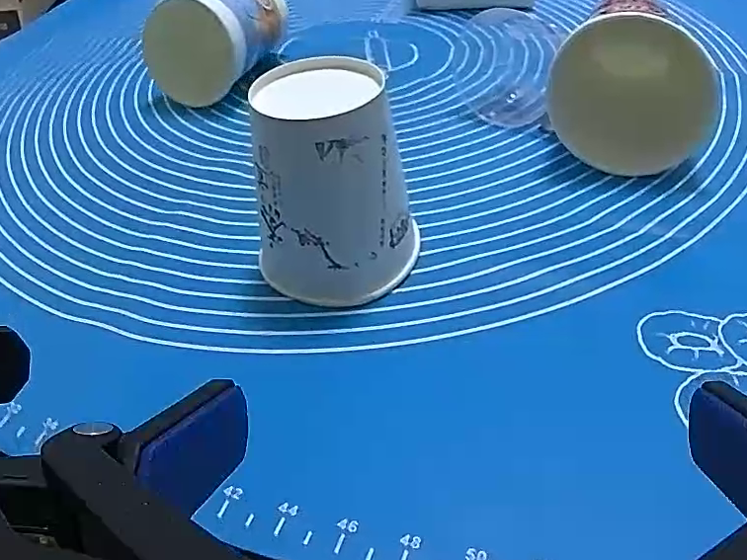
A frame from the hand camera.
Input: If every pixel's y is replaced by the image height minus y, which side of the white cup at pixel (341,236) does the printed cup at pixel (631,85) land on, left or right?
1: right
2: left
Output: 1
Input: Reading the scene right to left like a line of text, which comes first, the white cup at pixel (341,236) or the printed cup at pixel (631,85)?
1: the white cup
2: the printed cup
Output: 2
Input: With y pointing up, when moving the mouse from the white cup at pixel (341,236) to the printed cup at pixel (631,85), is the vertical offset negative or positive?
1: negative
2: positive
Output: 2
